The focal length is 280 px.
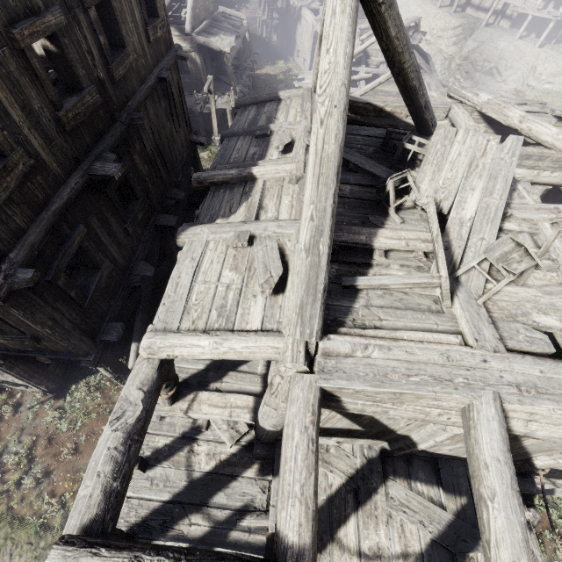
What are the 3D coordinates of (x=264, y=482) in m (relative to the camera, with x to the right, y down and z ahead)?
(-0.31, 3.82, 5.33)

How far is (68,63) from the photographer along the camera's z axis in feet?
16.8

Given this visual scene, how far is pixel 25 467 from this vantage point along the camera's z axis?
24.0ft

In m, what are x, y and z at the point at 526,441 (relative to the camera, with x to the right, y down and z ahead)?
(3.63, 2.37, 4.16)

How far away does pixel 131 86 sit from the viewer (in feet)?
23.1

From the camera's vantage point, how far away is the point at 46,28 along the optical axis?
14.8ft

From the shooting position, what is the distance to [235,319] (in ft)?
13.8

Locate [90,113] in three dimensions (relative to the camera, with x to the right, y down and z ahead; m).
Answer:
(-3.82, -3.34, 5.61)

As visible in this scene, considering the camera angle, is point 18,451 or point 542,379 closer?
point 542,379

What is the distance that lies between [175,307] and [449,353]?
3.96 meters

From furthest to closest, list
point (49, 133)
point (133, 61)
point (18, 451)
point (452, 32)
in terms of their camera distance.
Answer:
1. point (452, 32)
2. point (18, 451)
3. point (133, 61)
4. point (49, 133)

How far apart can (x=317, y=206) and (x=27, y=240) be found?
15.0 feet

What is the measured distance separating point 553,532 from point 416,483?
2069mm

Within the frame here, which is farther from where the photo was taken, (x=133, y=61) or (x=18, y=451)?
(x=18, y=451)

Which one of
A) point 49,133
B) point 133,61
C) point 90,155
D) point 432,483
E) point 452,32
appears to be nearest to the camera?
point 49,133

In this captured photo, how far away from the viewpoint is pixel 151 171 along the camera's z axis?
8320mm

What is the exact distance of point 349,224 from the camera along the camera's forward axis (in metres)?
5.02

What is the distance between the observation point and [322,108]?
3.70 m

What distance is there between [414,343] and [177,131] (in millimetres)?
10450

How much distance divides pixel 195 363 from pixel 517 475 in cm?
700

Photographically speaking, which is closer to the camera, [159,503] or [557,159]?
[159,503]

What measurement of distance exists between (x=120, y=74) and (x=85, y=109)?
172cm

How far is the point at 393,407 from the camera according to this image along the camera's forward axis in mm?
3674
